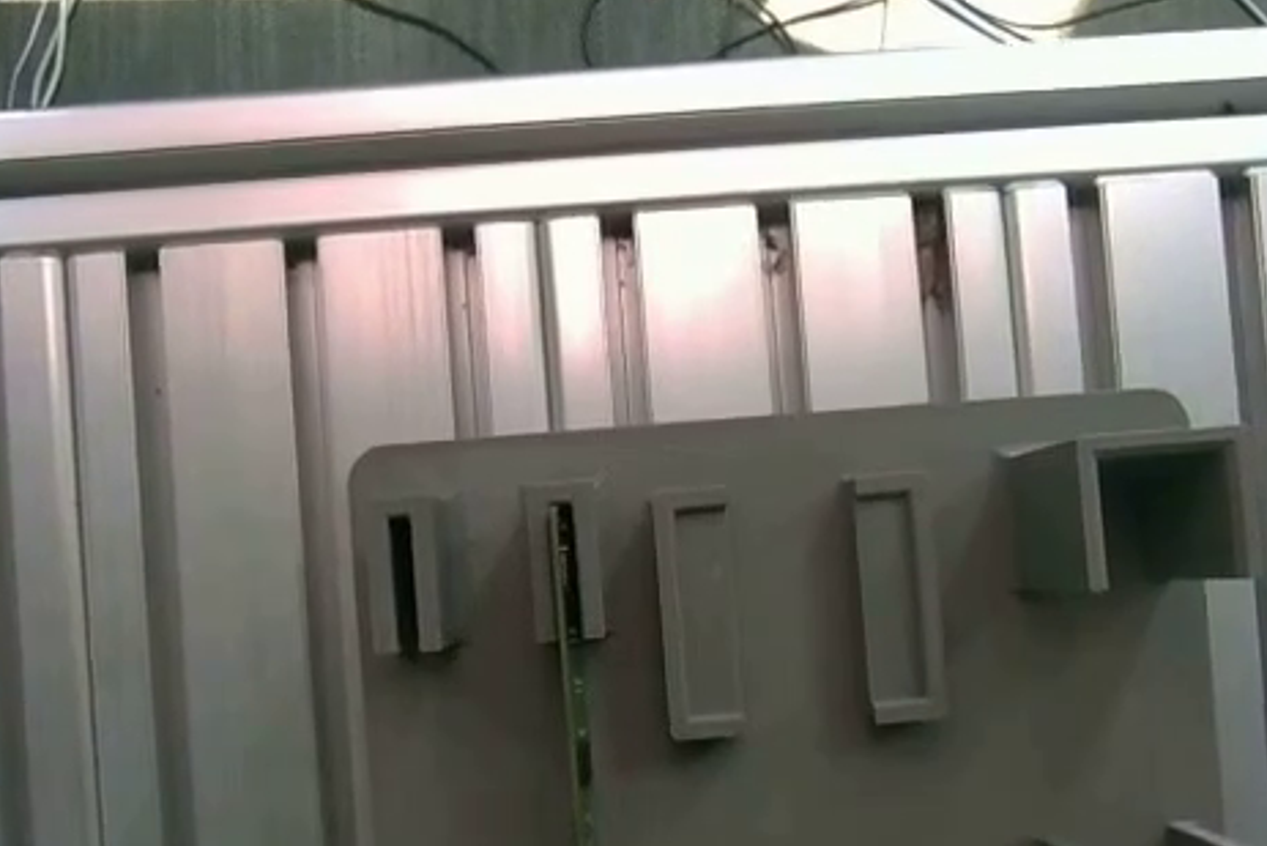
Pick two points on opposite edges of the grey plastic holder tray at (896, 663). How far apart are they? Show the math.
Real size ≈ 20.5 cm
Edges: (374, 826), (1215, 762)
Size in pixels = √((1215 − 374)² + (826 − 762)²) = 843 px
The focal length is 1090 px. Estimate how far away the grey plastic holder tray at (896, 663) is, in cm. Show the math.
Depth = focal length × real size / size in pixels = 1090 × 20.5 / 843 = 26.5 cm
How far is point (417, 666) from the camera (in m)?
0.260
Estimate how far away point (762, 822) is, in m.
0.260
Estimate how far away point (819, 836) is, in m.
0.260
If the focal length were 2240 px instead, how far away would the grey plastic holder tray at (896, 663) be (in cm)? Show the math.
Depth = focal length × real size / size in pixels = 2240 × 20.5 / 843 = 54.5 cm
